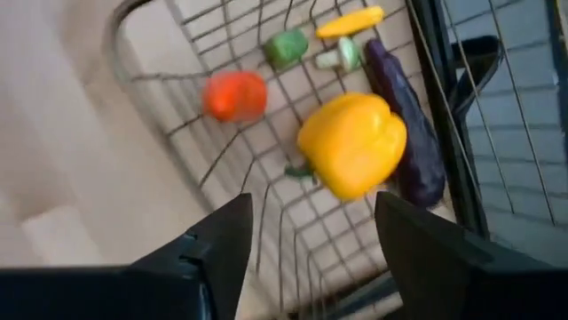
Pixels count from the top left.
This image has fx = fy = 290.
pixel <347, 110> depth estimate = 21 centimetres
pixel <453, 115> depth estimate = 27 centimetres
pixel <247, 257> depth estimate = 10 centimetres
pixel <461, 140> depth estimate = 28 centimetres
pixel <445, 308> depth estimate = 7 centimetres
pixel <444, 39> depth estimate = 26 centimetres
